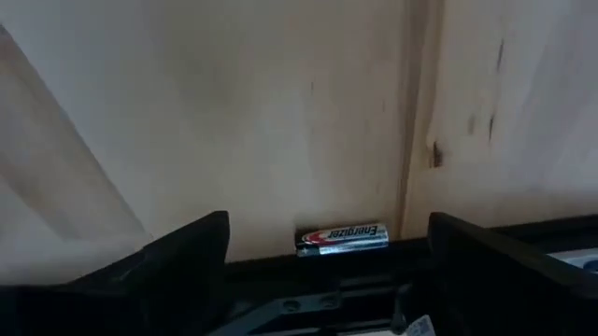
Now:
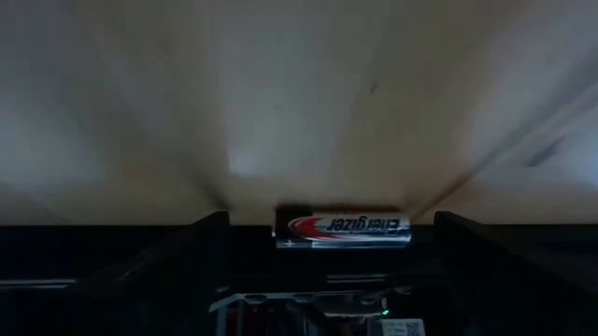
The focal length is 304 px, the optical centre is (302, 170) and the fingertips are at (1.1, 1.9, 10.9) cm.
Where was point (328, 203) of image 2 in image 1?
[329, 224]
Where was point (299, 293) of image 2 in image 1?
[324, 295]
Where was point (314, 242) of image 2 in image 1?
[320, 247]
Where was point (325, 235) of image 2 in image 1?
[327, 241]
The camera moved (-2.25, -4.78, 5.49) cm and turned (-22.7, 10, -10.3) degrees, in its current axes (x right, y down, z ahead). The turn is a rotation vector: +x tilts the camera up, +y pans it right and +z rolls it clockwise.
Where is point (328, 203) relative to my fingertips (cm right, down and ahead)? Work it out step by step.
Match in image 1: (329, 224)
Lens distortion: small
Without the rotation = (329, 224) rotated by (22.7, -10, 10.3) degrees = (276, 101)
Shift in y = 101 - 203 = -102 px
Pixels from centre = 101 - 170 = -69 px
Depth = (focal length * move down - pixels from centre * move ahead) / shift = (304 * (-4.78) - (-69) * 5.49) / (-102) = (-1453.12 - (-378.81)) / (-102) = -1074.31 / (-102) = 10.5 cm
Right of the camera = (x - centre x) * depth / focal length = (328 - 302) * 10.5 / 304 = 0.9 cm
Down from the camera = (y - centre y) * depth / focal length = (203 - 170) * 10.5 / 304 = 1.1 cm
From the fingertips = (right, down, depth) - fingertips = (0.9, 1.1, 10.5) - (1.1, 1.9, 10.9) = (-0.2, -0.8, -0.4) cm
Is that point where the fingertips would close? yes
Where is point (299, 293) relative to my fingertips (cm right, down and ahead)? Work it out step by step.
Match in image 1: (324, 295)
Lens distortion: small
Without the rotation = (324, 295) rotated by (22.7, -10, 10.3) degrees = (260, 166)
Shift in y = 166 - 293 = -127 px
Pixels from centre = 166 - 170 = -4 px
Depth = (focal length * move down - pixels from centre * move ahead) / shift = (304 * (-4.78) - (-4) * 5.49) / (-127) = (-1453.12 - (-21.96)) / (-127) = -1431.16 / (-127) = 11.3 cm
Right of the camera = (x - centre x) * depth / focal length = (299 - 302) * 11.3 / 304 = -0.1 cm
Down from the camera = (y - centre y) * depth / focal length = (293 - 170) * 11.3 / 304 = 4.6 cm
From the fingertips = (right, down, depth) - fingertips = (-0.1, 4.6, 11.3) - (1.1, 1.9, 10.9) = (-1.2, 2.7, 0.4) cm
Is that point where the fingertips would close? no
